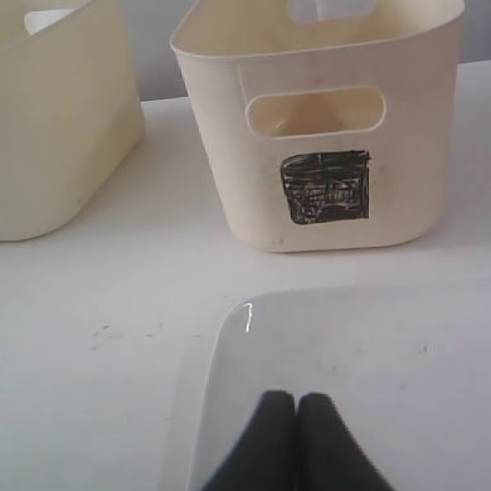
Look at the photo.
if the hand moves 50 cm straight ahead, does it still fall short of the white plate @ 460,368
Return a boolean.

False

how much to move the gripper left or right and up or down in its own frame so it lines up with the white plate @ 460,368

3.7 in to the right, 4.0 in down.

